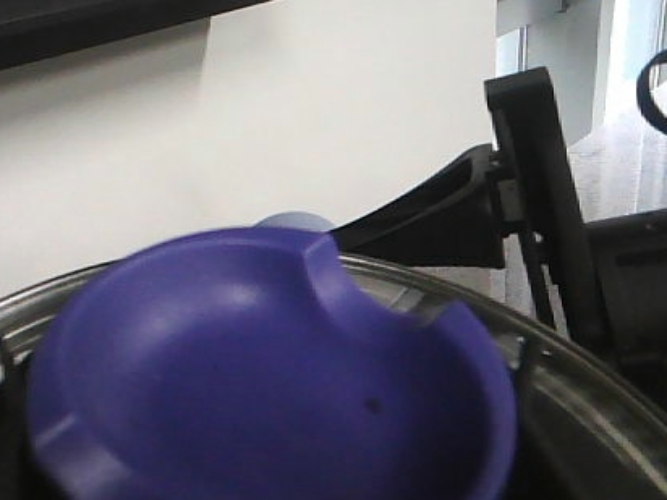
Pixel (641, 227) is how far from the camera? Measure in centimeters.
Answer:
Maybe 24.4cm.
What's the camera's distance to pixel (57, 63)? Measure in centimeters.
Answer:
Pixel (57, 63) sits about 42.7cm away.
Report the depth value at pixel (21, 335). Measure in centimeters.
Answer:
Depth: 17.5cm.
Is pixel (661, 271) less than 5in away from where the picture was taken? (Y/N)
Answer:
N.
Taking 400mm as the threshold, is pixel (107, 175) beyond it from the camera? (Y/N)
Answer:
Y.
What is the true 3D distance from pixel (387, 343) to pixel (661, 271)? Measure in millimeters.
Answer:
Looks like 148mm.
